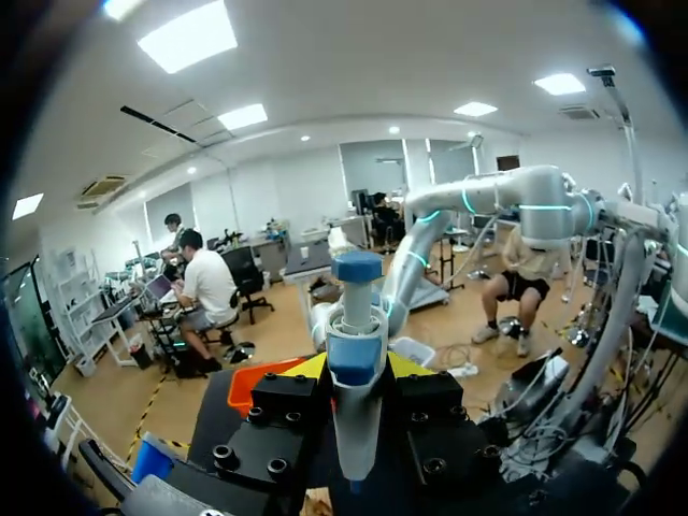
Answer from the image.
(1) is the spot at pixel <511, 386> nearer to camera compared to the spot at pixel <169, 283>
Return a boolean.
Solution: true
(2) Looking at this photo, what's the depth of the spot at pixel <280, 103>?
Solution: 2.20 m
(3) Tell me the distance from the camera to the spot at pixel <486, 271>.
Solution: 2.94 m
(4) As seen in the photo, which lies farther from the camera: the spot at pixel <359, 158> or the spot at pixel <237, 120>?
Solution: the spot at pixel <359, 158>
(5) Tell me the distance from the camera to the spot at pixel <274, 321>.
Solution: 2.59 m
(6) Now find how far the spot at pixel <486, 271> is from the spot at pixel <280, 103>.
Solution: 3.63 m
